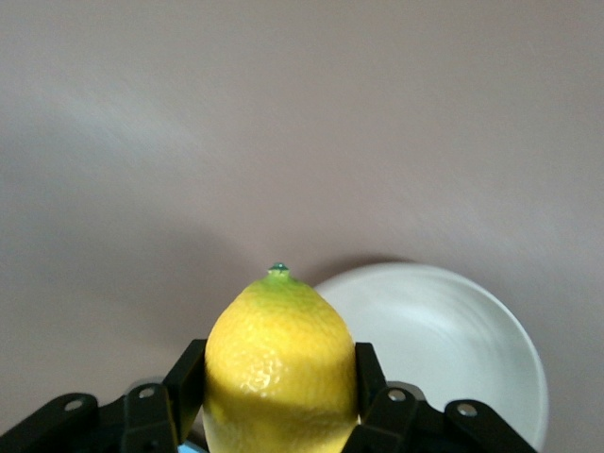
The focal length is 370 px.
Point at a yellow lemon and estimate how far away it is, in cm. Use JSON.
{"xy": [280, 363], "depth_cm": 12.4}
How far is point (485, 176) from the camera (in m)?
0.245
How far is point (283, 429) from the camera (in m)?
0.120
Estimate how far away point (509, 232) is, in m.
0.249
